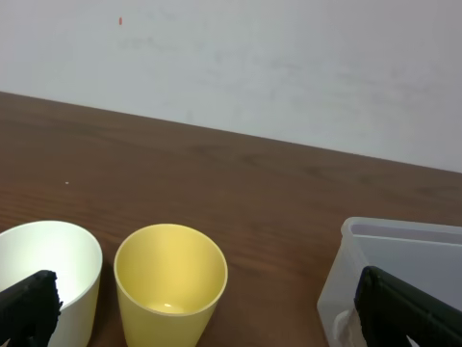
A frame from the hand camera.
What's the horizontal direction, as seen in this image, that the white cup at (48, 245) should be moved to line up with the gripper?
Right.
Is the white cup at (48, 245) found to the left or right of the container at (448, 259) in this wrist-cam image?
Left.
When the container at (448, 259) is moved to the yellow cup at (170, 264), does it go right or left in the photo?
Left.
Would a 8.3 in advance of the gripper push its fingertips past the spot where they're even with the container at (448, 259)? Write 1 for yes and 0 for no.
1
